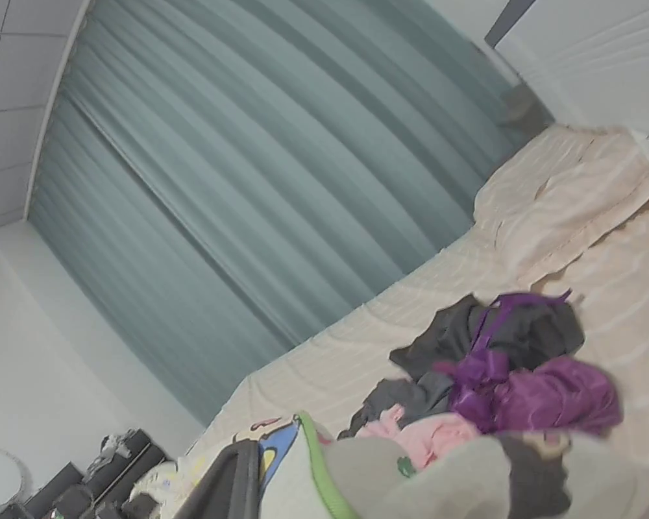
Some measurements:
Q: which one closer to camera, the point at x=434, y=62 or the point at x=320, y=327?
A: That's the point at x=434, y=62.
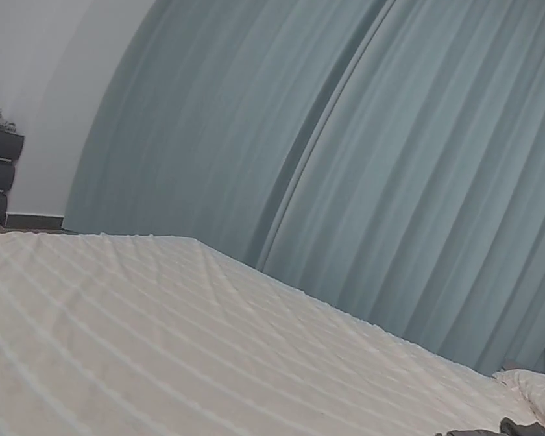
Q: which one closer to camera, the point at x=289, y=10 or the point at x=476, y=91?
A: That's the point at x=476, y=91.
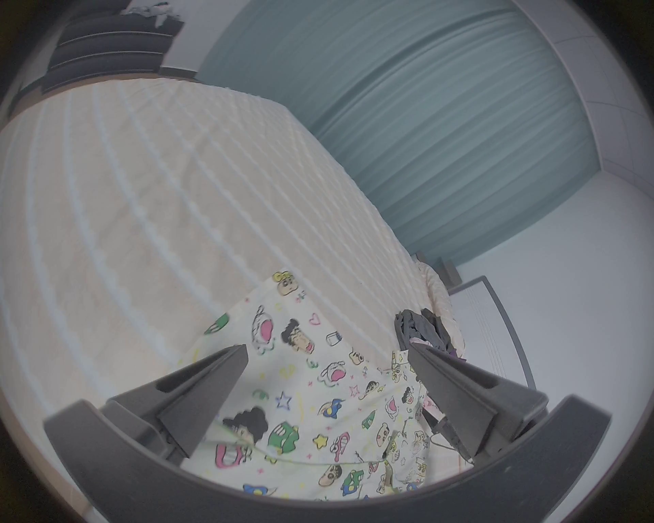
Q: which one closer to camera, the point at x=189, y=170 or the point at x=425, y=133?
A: That's the point at x=189, y=170.
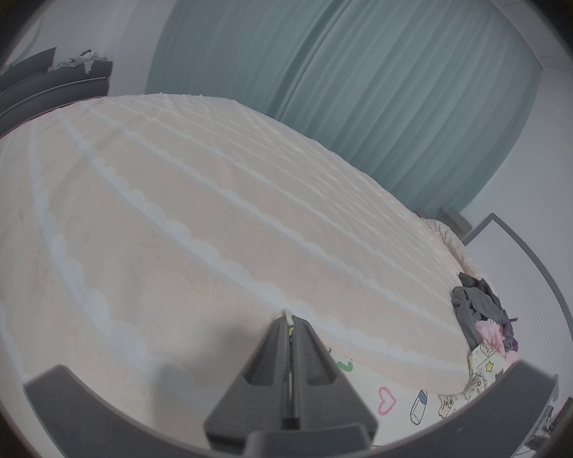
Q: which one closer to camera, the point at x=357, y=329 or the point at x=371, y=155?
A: That's the point at x=357, y=329.
